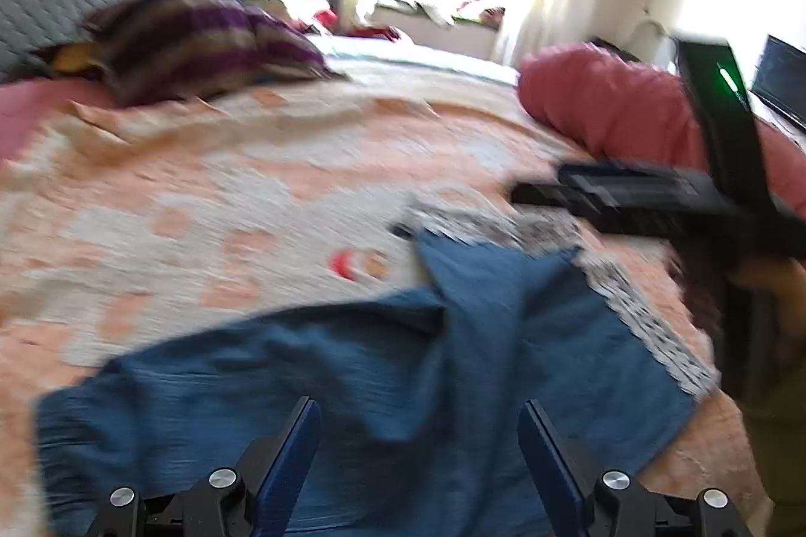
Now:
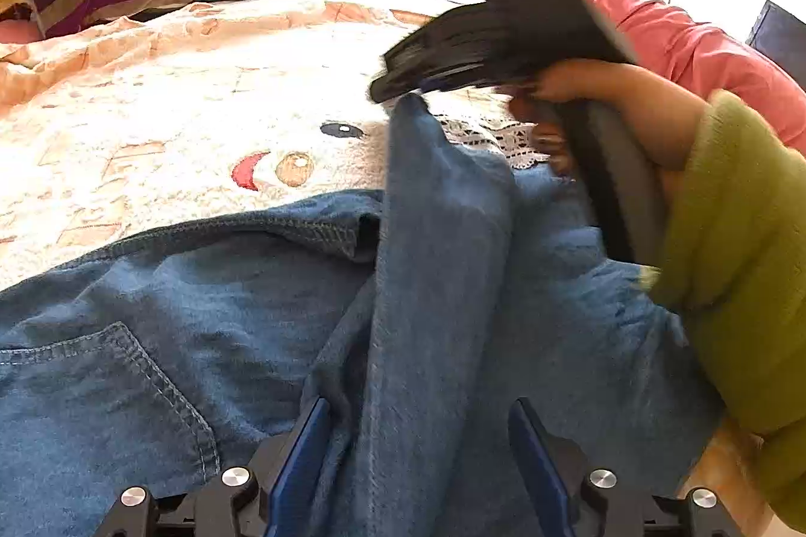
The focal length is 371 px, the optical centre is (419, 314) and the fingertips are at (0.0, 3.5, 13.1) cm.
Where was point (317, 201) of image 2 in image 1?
[403, 297]
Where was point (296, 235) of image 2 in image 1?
[391, 316]
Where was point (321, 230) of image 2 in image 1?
[409, 314]
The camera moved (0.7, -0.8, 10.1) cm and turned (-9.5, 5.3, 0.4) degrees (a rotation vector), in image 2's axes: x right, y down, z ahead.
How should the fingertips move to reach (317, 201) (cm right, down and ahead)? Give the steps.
In image 1: (403, 297)
Lens distortion: too large to triangulate
Depth ≈ 14.7 cm
Right of the camera ≈ -4.3 cm
Down from the camera ≈ -4.7 cm
Offset = (right, down, depth) - fingertips = (-4.3, -4.7, 14.7) - (0.0, 3.5, 13.1) = (-4.3, -8.2, 1.6) cm
If I closed now, would that point be between the fingertips? no
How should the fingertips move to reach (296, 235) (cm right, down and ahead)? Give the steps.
In image 1: (391, 316)
Lens distortion: too large to triangulate
Depth ≈ 14.1 cm
Right of the camera ≈ -4.9 cm
Down from the camera ≈ -3.2 cm
Offset = (right, down, depth) - fingertips = (-4.9, -3.2, 14.1) - (0.0, 3.5, 13.1) = (-4.9, -6.7, 1.0) cm
If I closed now, would that point be between the fingertips? no
